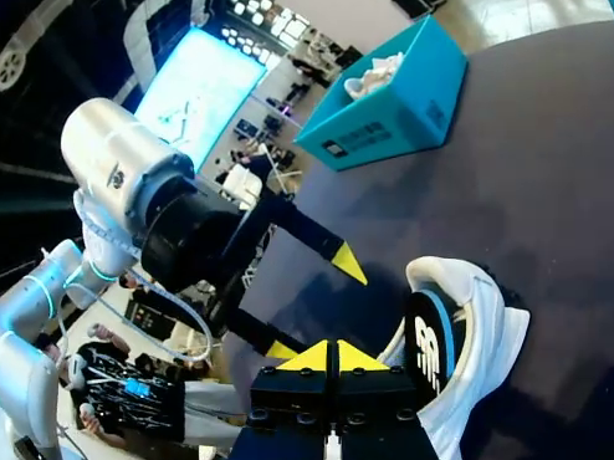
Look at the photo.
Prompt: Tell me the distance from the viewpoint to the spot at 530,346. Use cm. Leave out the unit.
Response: 14.5

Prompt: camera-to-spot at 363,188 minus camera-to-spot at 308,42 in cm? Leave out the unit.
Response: -504.4

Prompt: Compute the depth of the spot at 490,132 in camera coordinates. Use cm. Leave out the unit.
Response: 29.6

